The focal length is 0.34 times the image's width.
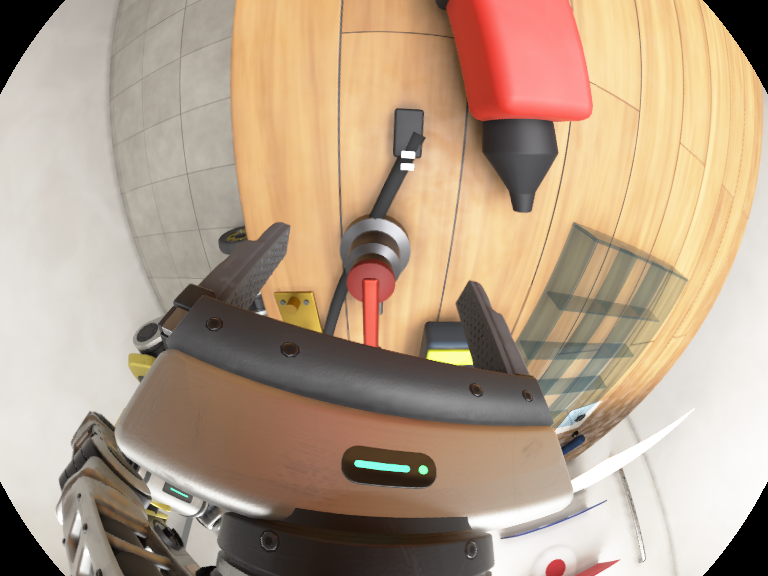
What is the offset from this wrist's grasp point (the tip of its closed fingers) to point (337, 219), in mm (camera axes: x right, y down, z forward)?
(-50, -65, 133)

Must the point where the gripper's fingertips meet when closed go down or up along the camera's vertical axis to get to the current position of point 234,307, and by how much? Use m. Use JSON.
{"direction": "down", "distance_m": 0.018}

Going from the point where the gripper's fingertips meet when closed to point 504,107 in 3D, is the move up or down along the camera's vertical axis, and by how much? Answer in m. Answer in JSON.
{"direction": "up", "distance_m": 0.109}

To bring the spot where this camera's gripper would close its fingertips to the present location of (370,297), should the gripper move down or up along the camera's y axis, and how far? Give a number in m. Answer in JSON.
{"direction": "down", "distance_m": 0.022}

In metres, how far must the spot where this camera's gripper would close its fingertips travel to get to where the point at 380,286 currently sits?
0.078

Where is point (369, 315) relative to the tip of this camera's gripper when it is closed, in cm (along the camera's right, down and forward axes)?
(-1.1, 3.9, 9.3)

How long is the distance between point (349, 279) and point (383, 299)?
1.46 inches

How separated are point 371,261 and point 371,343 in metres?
0.092

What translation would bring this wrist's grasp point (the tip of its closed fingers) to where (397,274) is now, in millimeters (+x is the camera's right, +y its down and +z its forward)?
(17, 0, 106)

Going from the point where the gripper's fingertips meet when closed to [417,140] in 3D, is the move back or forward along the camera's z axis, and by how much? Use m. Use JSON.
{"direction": "forward", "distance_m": 0.064}

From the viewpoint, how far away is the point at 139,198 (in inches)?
36.99

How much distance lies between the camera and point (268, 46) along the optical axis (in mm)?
168

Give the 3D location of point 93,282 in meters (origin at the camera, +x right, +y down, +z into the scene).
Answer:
(-1.609, -0.030, 0.776)

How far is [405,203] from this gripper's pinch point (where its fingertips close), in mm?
147

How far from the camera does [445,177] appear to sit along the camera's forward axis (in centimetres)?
25.4

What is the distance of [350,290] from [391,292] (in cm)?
3.8

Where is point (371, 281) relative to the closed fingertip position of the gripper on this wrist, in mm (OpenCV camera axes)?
(-8, 7, 72)

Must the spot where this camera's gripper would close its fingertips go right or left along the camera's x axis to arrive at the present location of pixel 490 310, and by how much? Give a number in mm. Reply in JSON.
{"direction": "right", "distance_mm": 60}

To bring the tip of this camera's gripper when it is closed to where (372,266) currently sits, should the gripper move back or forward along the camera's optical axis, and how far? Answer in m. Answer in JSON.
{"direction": "forward", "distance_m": 0.069}

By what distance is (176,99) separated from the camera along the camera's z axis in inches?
26.96
